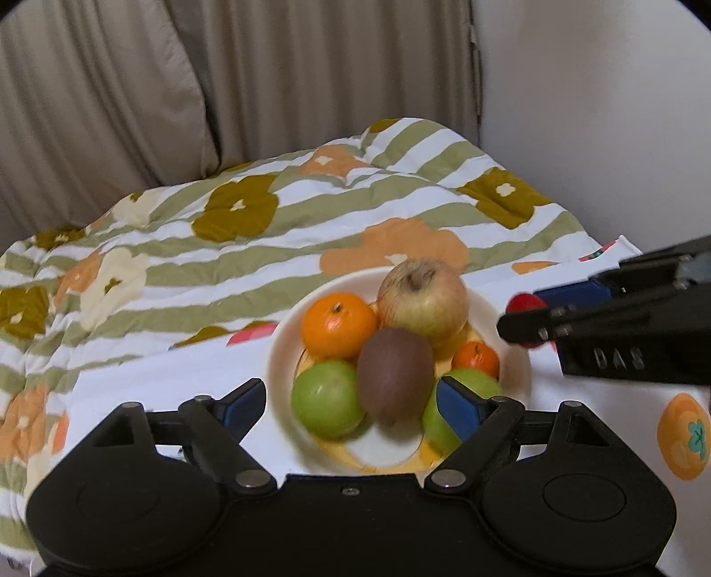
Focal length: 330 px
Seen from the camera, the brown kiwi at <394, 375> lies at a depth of 0.19 m.
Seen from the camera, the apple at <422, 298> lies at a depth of 0.23 m.
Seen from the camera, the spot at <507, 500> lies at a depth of 0.05 m.
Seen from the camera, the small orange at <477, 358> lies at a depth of 0.22 m.
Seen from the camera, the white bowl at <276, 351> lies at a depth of 0.25 m.
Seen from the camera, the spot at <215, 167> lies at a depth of 1.01 m.
